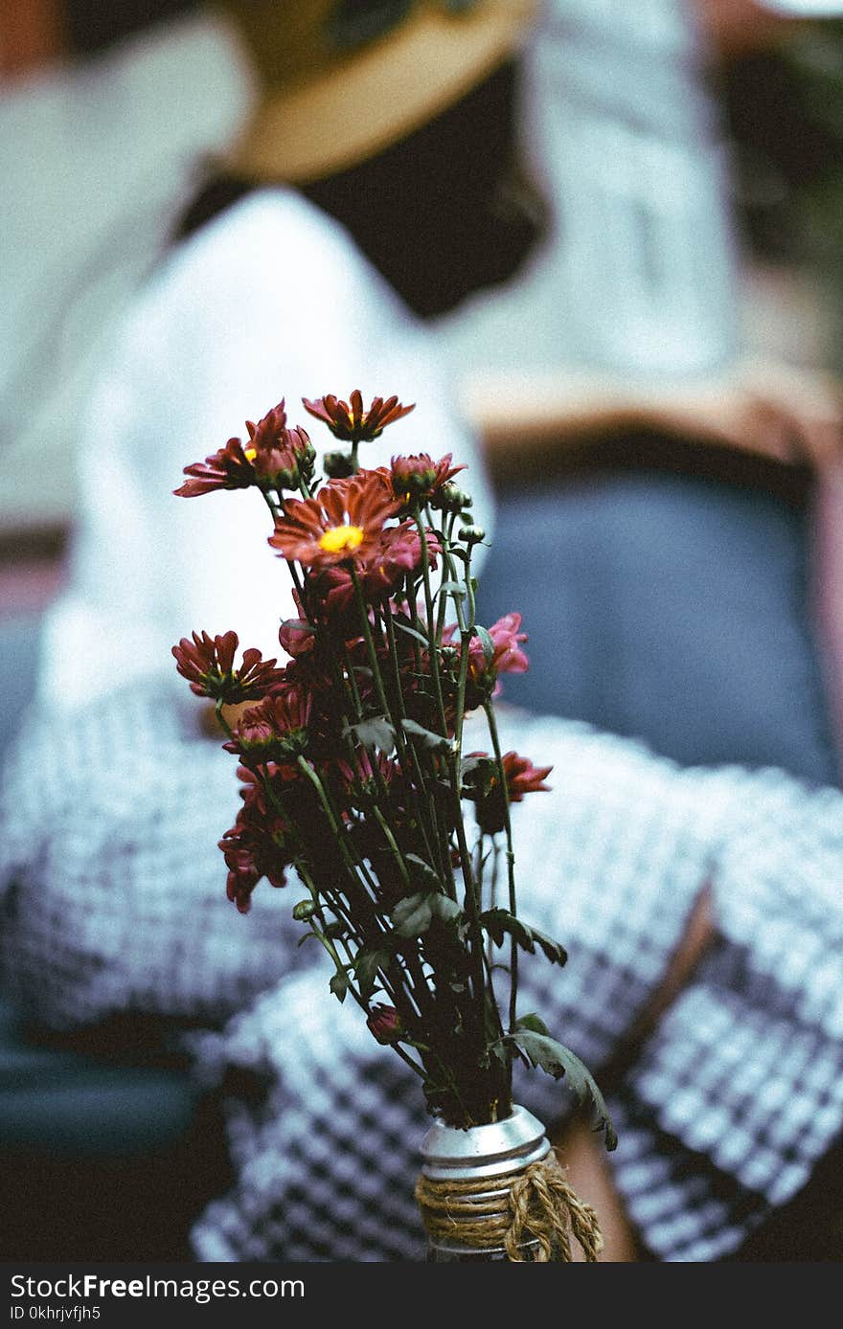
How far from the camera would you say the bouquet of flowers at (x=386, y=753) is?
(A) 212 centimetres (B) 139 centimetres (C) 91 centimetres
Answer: (C) 91 centimetres
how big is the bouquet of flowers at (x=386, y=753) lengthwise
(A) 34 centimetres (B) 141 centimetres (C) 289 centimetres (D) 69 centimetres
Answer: (A) 34 centimetres
